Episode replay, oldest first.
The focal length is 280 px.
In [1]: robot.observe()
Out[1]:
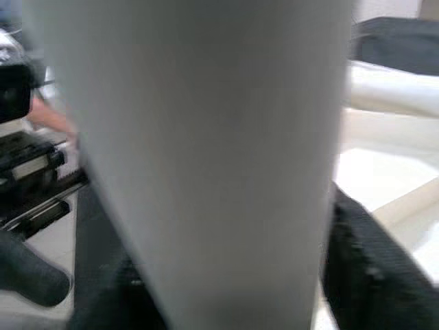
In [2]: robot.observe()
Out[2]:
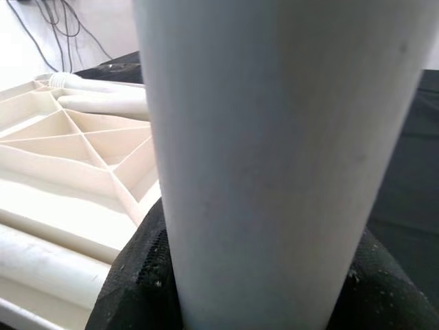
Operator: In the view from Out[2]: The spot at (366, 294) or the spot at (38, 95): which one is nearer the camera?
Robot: the spot at (366, 294)
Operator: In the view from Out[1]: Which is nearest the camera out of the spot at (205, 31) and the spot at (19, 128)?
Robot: the spot at (205, 31)
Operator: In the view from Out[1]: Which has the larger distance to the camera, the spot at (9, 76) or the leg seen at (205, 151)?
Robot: the spot at (9, 76)
